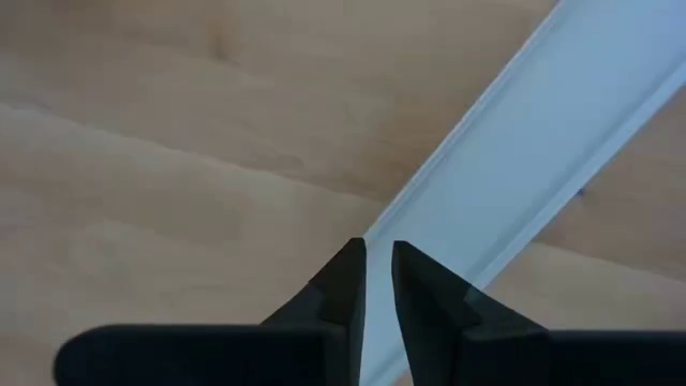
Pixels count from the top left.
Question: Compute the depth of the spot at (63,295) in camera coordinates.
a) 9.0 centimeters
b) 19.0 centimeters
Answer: b) 19.0 centimeters

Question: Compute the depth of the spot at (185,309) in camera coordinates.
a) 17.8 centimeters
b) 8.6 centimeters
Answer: a) 17.8 centimeters

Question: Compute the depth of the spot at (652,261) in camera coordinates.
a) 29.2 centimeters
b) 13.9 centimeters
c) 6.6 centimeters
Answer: b) 13.9 centimeters

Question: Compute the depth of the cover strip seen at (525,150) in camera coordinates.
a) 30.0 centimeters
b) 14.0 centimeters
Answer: b) 14.0 centimeters

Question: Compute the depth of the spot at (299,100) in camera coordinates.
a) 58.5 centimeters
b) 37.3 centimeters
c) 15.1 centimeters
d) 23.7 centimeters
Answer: c) 15.1 centimeters

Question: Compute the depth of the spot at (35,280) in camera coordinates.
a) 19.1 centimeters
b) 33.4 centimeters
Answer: a) 19.1 centimeters

